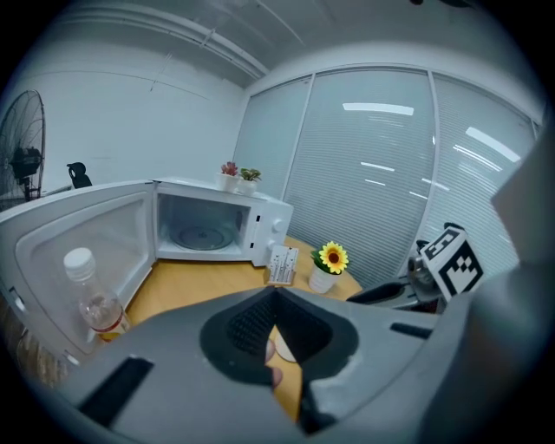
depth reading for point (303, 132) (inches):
42.9
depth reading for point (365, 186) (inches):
31.1
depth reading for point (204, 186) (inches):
13.4
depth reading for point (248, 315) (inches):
2.6
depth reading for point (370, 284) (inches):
29.5
